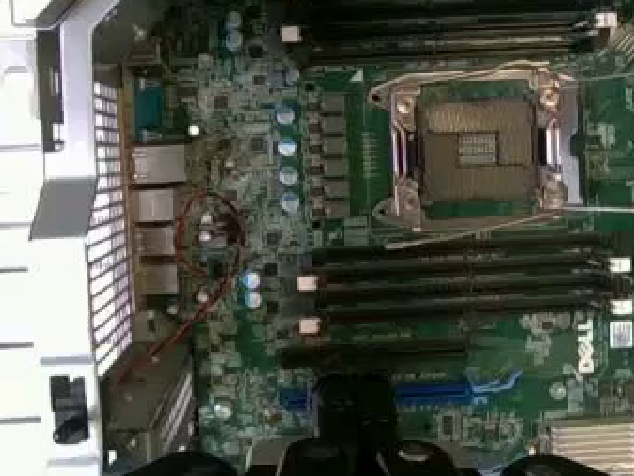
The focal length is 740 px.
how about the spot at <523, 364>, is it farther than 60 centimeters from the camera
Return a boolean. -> False
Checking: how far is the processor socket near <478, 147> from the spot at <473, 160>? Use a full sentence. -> The 3D distance between the processor socket near <478, 147> and the spot at <473, 160> comes to 0.7 centimeters.
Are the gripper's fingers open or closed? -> The gripper's fingers are closed.
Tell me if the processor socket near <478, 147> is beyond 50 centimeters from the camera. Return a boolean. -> False
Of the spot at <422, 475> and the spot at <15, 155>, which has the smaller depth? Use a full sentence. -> Measured from the camera, the closer of the spot at <422, 475> and the spot at <15, 155> is the spot at <422, 475>.
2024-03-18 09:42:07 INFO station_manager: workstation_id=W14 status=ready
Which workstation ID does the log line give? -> The workstation ID is W14.
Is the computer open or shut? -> It is open, with its insides exposed.
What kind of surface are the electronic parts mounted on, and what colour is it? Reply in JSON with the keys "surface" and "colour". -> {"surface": "circuit board", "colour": "green"}
